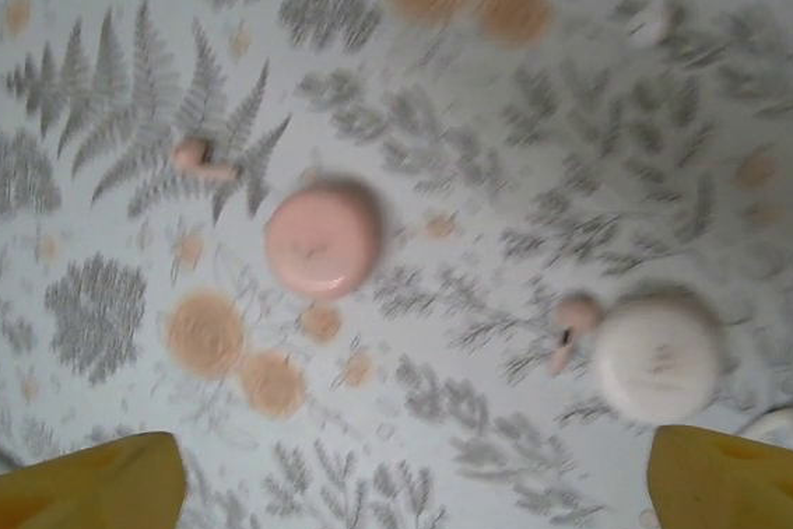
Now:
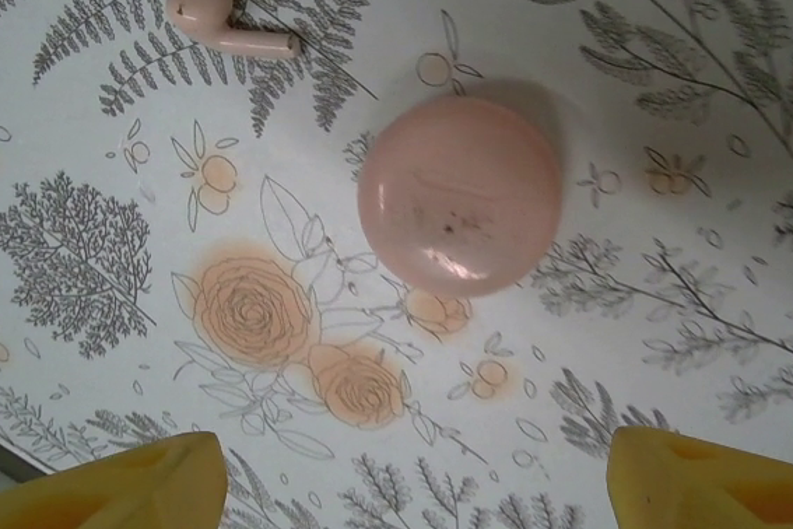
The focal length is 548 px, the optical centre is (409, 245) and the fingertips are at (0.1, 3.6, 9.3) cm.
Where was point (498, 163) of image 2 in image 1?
[334, 215]
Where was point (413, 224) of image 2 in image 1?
[291, 253]
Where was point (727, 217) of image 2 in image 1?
[475, 247]
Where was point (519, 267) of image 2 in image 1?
[352, 275]
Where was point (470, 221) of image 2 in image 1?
[321, 247]
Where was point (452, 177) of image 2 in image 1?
[311, 223]
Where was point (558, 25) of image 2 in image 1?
[372, 151]
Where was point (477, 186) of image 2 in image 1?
[324, 227]
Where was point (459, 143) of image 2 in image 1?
[315, 206]
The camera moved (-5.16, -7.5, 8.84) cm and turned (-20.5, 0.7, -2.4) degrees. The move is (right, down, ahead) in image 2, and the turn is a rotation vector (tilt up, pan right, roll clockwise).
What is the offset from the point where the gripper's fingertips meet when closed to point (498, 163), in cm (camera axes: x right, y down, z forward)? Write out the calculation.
Same point in image 1: (334, 215)
Lens distortion: small
Corrected for the turn = (334, 215) rotated by (20.5, -0.7, 2.4) degrees = (326, 1)
Parallax in x = 326 - 498 = -172 px
Pixels from centre = 326 - 409 = -83 px
Depth = (focal length × move right - pixels from centre × move ahead) / parallax = (548 × (-5.16) - (-83) × 8.84) / (-172) = (-2827.68 - (-733.72)) / (-172) = -2093.96 / (-172) = 12.2 cm
Right of the camera = (x - centre x) × depth / focal length = (498 - 409) × 12.2 / 548 = 2.0 cm
Down from the camera = (y - centre y) × depth / focal length = (163 - 245) × 12.2 / 548 = -1.8 cm
Offset = (right, down, depth) - fingertips = (2.0, -1.8, 12.2) - (0.1, 3.6, 9.3) = (1.9, -5.4, 2.9) cm
Would the fingertips close on that exact spot? no
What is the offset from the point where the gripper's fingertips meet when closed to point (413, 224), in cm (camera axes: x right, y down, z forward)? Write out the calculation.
Same point in image 1: (291, 253)
Lens distortion: small
Corrected for the turn = (291, 253) rotated by (20.5, -0.7, 2.4) degrees = (280, 43)
Parallax in y = 43 - 224 = -181 px
Pixels from centre = 43 - 245 = -202 px
Depth = (focal length × move down - pixels from centre × move ahead) / parallax = (548 × (-7.5) - (-202) × 8.84) / (-181) = (-4110 - (-1785.68)) / (-181) = -2324.32 / (-181) = 12.8 cm
Right of the camera = (x - centre x) × depth / focal length = (413 - 409) × 12.8 / 548 = 0.1 cm
Down from the camera = (y - centre y) × depth / focal length = (224 - 245) × 12.8 / 548 = -0.5 cm
Offset = (right, down, depth) - fingertips = (0.1, -0.5, 12.8) - (0.1, 3.6, 9.3) = (0.0, -4.1, 3.5) cm
Would the fingertips close on that exact spot? no
